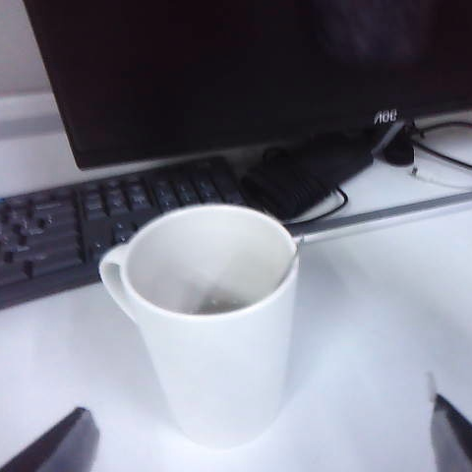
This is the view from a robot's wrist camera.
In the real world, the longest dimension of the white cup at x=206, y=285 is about 14.0 centimeters.
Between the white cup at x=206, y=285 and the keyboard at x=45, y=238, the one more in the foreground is the white cup.
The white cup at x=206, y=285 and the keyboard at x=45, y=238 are 18.7 centimeters apart.
